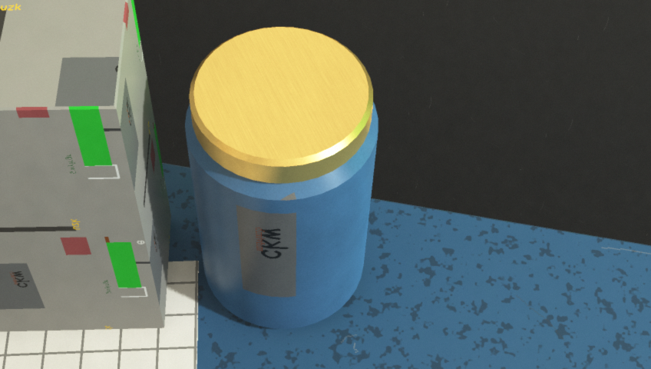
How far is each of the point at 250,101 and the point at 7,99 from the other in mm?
95

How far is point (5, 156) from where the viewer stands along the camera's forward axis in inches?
14.79

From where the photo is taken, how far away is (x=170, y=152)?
3.169ft

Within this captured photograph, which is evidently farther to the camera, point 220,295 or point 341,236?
point 220,295

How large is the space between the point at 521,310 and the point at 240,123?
19.1 cm

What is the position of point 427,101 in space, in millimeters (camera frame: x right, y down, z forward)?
(85, -69, 838)

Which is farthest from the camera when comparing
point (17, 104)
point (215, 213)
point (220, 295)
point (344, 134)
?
point (220, 295)

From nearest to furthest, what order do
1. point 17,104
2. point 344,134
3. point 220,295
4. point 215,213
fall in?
point 17,104 < point 344,134 < point 215,213 < point 220,295

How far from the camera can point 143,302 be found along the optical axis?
46.8 centimetres

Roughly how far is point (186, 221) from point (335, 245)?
0.387 feet

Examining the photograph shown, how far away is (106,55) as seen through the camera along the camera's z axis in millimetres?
370

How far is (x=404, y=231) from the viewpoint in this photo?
530mm

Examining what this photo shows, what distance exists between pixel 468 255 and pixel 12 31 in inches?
10.16

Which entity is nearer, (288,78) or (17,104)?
(17,104)

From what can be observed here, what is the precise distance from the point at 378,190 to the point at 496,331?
0.46 metres

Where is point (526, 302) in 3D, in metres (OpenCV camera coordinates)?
(0.101, 0.059, 0.507)

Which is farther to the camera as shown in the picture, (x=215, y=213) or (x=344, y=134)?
(x=215, y=213)

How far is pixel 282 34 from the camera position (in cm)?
42.5

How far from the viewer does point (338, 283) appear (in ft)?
1.55

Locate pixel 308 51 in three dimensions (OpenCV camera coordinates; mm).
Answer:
(-7, -55, 420)

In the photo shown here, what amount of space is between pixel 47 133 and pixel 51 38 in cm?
3.7

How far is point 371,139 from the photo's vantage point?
16.41 inches

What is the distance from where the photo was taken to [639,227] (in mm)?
922
